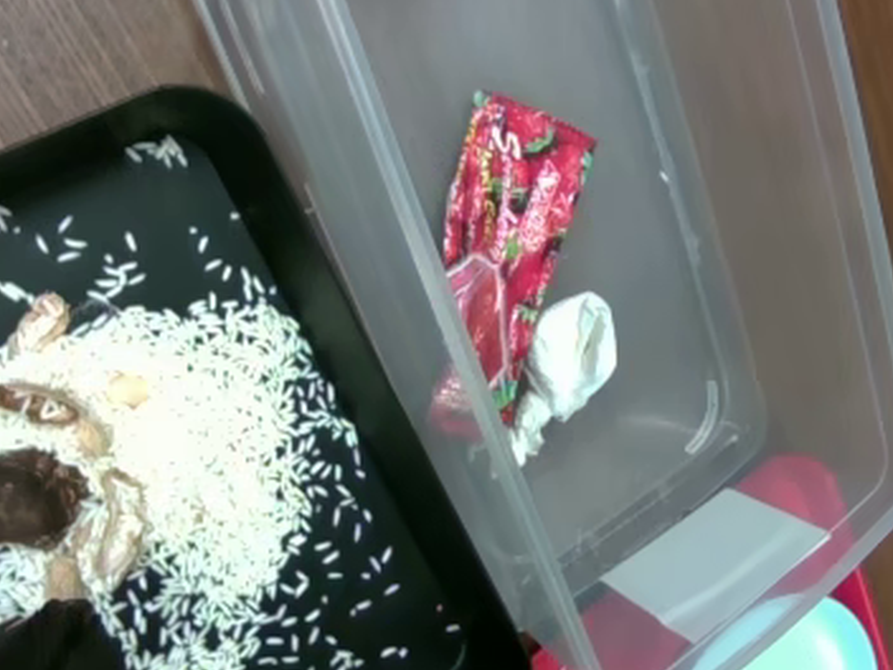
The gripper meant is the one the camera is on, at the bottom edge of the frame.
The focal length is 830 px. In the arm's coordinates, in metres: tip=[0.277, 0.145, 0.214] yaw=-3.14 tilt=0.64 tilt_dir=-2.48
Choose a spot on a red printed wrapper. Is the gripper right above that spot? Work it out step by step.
Red printed wrapper: at (526, 151)
Spot straight below the gripper: (185, 397)
Gap right in the image: about 0.129 m
Gap up in the image: about 0.095 m
Image right, in the arm's axes = (cos(yaw), sin(yaw)) = (cos(-3.14), sin(-3.14)) = (-1.000, -0.002)
Image up, in the arm's axes = (-sin(yaw), cos(yaw)) = (0.002, -1.000)
Move = gap right * image right + gap up * image up = 0.129 * (-1.000, -0.002) + 0.095 * (0.002, -1.000) = (-0.129, -0.095) m
Goal = tip + move = (0.277, 0.145) + (-0.129, -0.095) = (0.148, 0.050) m
Distance to move = sqrt((-0.129)^2 + (-0.095)^2) = 0.160 m
Lined up (within 0.02 m)? 0.160 >= 0.02, so no
